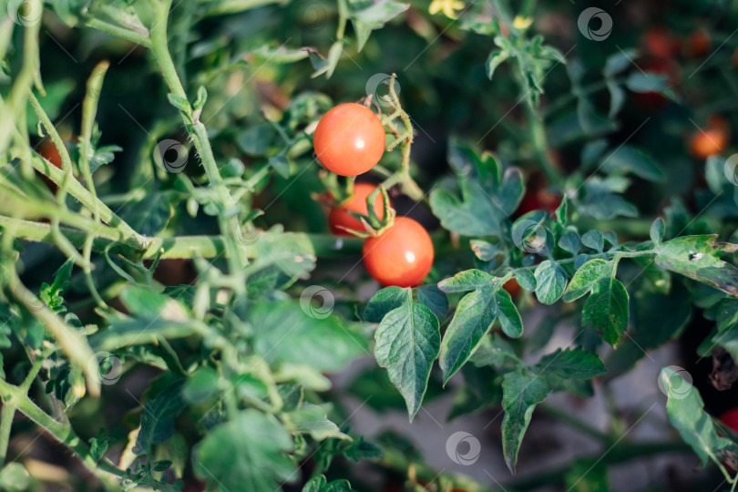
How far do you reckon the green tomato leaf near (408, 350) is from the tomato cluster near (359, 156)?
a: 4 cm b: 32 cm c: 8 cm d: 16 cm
c

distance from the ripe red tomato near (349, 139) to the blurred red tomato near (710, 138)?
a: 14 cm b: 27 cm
b

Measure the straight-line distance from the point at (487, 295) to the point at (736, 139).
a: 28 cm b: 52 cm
a

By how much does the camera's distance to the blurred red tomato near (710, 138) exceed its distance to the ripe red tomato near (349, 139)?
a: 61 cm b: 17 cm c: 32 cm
b

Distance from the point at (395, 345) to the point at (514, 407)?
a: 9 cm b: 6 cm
b

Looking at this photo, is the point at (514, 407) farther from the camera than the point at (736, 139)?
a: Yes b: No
b

